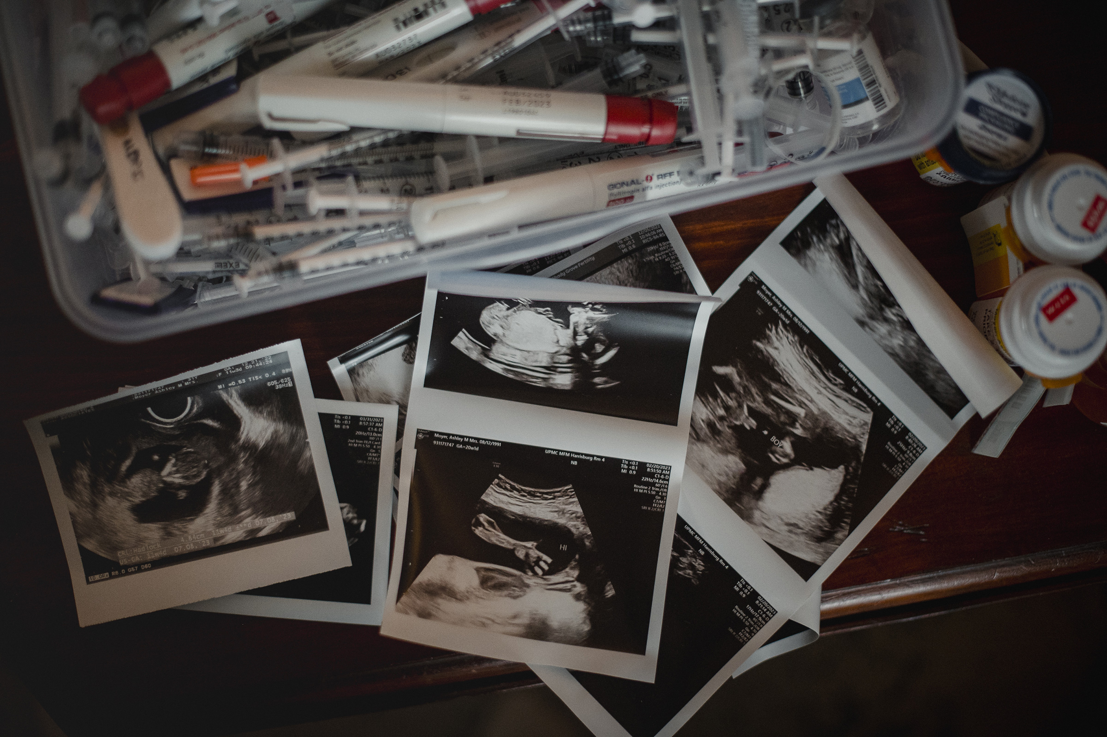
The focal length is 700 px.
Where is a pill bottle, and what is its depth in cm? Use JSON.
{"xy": [991, 132], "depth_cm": 28.5}
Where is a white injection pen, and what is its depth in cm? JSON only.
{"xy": [461, 110], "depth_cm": 24.8}
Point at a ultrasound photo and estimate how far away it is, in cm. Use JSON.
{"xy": [789, 429], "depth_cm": 31.2}
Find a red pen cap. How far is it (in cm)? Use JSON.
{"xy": [125, 87], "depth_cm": 23.4}
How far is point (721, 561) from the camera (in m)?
0.311
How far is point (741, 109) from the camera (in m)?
0.256
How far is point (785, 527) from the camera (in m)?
0.311
